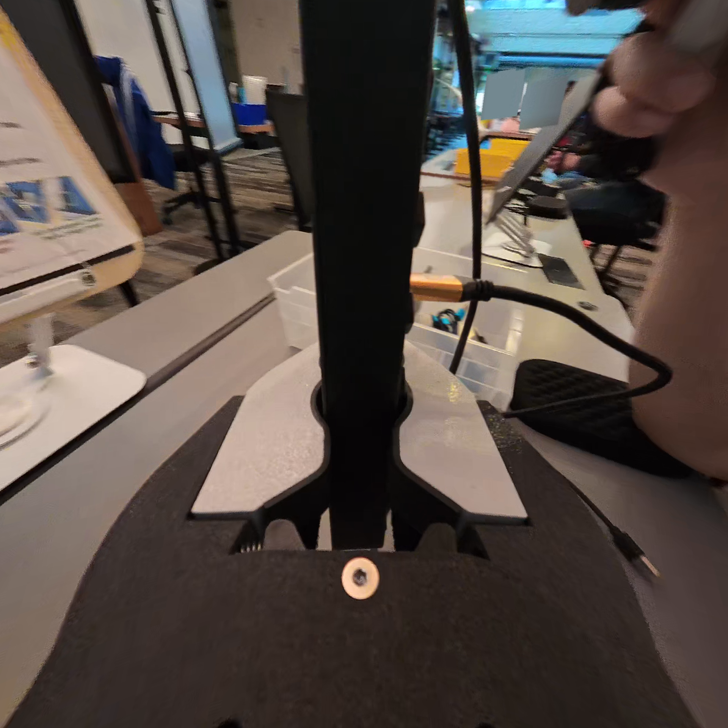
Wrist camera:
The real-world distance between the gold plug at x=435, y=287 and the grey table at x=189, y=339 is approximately 429 millimetres.
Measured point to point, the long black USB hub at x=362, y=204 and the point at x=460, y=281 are 48 millimetres apart.
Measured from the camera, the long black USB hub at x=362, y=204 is 58 millimetres away.
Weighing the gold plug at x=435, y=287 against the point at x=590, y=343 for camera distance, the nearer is the gold plug at x=435, y=287.
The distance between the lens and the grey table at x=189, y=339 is 428 millimetres.
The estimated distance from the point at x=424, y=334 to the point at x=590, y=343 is 338 millimetres.
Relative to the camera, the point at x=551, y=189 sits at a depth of 1345 millimetres.
